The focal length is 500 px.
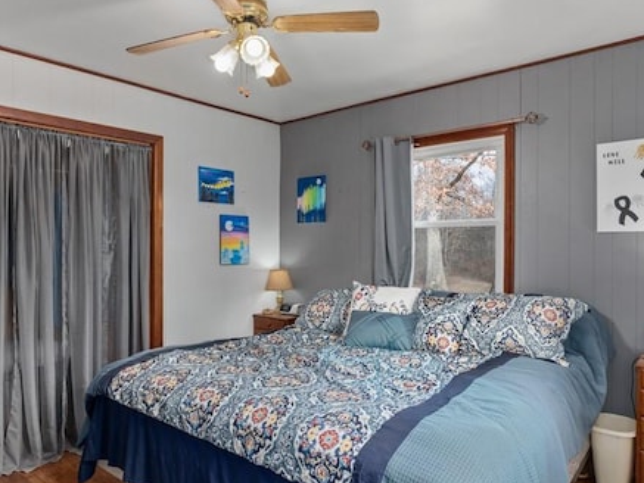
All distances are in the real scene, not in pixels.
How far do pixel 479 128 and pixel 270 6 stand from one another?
70.6 inches

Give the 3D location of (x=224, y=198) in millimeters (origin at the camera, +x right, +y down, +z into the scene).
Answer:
(-845, -372, 4271)

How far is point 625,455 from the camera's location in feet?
8.76

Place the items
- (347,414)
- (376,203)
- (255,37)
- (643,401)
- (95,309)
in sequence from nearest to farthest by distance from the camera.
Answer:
(347,414) < (255,37) < (643,401) < (95,309) < (376,203)

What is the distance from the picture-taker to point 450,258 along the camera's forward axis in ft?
12.5

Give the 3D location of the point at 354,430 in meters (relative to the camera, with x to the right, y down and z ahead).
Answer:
(0.11, 0.63, 1.63)

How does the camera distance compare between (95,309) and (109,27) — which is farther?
(95,309)

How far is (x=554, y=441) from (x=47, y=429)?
2.93 metres

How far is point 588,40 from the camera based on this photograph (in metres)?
3.01

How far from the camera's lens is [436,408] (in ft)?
5.92

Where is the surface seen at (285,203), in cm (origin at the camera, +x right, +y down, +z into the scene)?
(-36, -36, 477)

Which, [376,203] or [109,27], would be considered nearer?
[109,27]

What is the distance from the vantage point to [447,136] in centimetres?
376

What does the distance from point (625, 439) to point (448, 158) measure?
216 centimetres

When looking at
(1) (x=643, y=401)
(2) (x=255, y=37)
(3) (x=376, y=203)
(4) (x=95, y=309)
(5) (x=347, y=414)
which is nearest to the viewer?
(5) (x=347, y=414)

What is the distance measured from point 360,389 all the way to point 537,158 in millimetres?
2177

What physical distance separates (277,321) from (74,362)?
1668mm

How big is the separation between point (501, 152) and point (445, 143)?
42cm

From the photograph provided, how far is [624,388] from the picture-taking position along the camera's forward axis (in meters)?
2.97

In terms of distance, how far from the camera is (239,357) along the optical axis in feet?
8.70

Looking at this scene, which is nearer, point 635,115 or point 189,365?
point 189,365

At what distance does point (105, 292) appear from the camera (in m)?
3.44

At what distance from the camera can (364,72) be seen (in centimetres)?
350
